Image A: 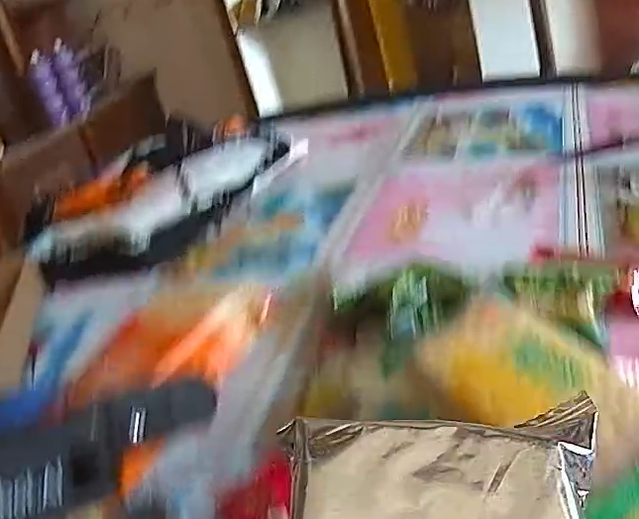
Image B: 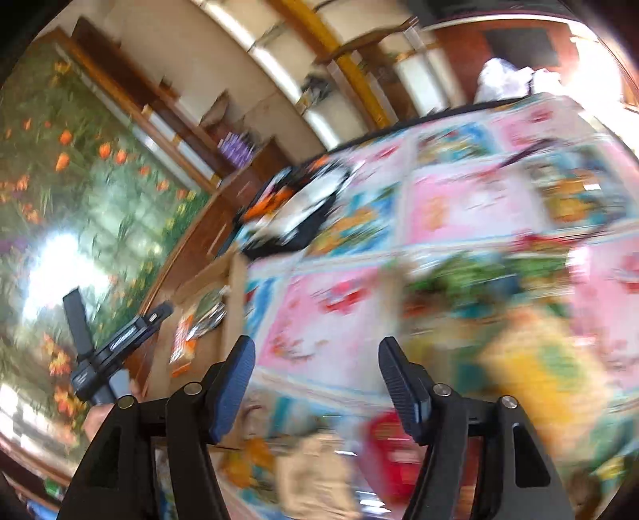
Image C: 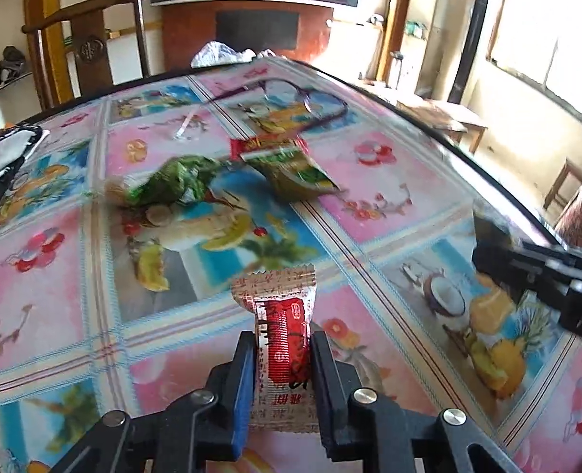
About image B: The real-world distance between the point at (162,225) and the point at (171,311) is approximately 108.6 cm.
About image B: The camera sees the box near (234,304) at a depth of 31.2 cm.
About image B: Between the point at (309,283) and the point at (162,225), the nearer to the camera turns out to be the point at (309,283).
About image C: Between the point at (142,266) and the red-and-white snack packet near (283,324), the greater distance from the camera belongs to the point at (142,266).
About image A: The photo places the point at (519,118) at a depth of 50.6 cm.
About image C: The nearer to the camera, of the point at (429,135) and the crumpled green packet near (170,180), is the crumpled green packet near (170,180).
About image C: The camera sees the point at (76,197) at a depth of 19.9 cm.
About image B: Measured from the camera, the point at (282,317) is 28.6 cm away.
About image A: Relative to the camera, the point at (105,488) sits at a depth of 12.4 cm.
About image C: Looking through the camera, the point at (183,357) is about 12.4 cm away.
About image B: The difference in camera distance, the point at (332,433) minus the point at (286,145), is -140.5 cm.
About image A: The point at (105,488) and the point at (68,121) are 163.4 cm apart.
